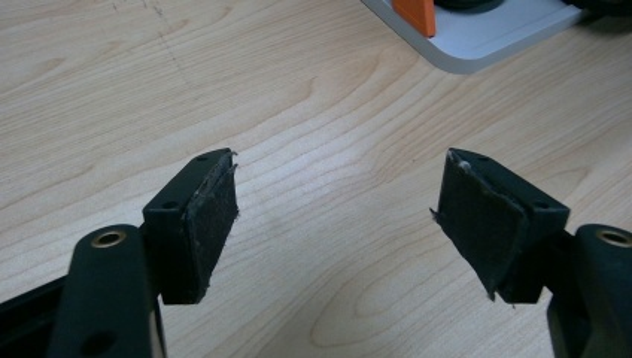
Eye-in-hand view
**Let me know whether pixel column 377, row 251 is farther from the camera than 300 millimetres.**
No.

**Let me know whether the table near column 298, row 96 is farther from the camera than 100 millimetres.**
Yes.

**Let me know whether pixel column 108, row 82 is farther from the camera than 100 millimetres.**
Yes.

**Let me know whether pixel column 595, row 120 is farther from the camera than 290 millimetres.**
No.

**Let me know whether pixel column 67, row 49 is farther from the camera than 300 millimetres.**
No.

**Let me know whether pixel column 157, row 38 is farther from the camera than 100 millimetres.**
Yes.

